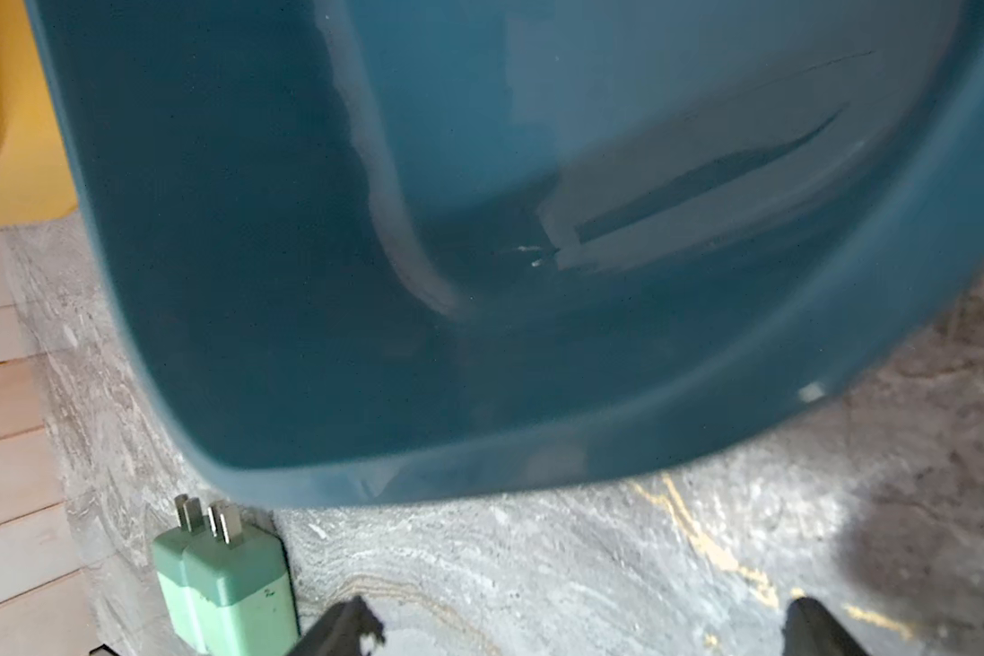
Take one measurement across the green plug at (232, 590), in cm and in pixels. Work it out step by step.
Physical size ≈ 4.0 cm
Edges: (194, 602), (288, 574)
Size in the image = √((288 − 194)² + (602 − 574)²) = 98 px
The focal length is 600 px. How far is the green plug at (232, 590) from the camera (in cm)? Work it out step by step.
Distance from the camera = focal length × physical size / size in the image = 600 × 4.0 / 98 = 24.5 cm
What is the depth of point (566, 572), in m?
0.150
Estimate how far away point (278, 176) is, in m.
0.147
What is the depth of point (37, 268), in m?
0.466
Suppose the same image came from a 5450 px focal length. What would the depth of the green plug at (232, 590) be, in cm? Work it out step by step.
Distance from the camera = focal length × physical size / size in the image = 5450 × 4.0 / 98 = 222.4 cm
